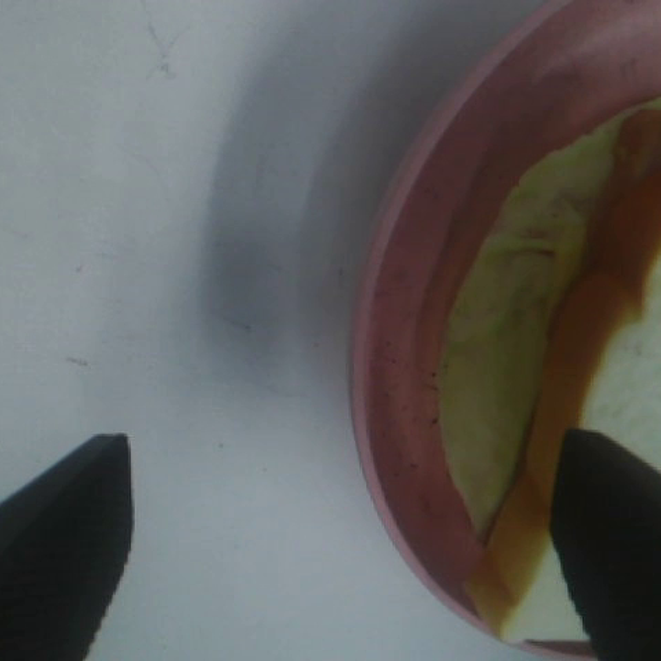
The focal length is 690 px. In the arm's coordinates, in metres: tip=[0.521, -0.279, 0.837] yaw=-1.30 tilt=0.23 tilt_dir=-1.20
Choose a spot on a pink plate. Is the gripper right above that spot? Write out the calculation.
Pink plate: at (587, 58)
Spot straight below the gripper: (276, 323)
Gap right in the image ~ 0.079 m
Gap up in the image ~ 0.071 m
Image right, in the arm's axes = (cos(yaw), sin(yaw)) = (cos(-1.30), sin(-1.30)) = (0.267, -0.964)
Image up, in the arm's axes = (-sin(yaw), cos(yaw)) = (0.964, 0.267)
Move = gap right * image right + gap up * image up = 0.079 * (0.267, -0.964) + 0.071 * (0.964, 0.267) = (0.090, -0.057) m
Target = tip + move = (0.521, -0.279) + (0.090, -0.057) = (0.611, -0.336) m
Distance to move = sqrt(0.090**2 + (-0.057)**2) = 0.107 m
Lined up (within 0.02 m)? 0.107 >= 0.02, so no
